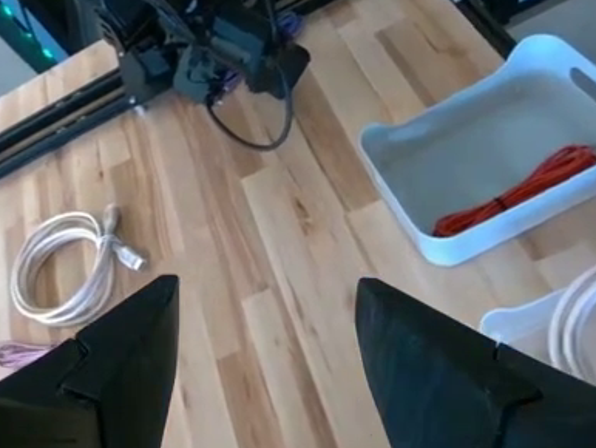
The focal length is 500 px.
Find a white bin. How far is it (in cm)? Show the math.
Position in the image: (445, 161)
Endpoints: (478, 84), (551, 217)
Apparent span = √((551 − 478)² + (217 − 84)²) = 152 px
True span ≈ 14.5 cm
Depth = focal length × true span / apparent span = 500 × 14.5 / 152 = 47.7 cm
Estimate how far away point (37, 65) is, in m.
2.176
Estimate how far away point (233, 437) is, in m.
0.470
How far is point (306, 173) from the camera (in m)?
0.570
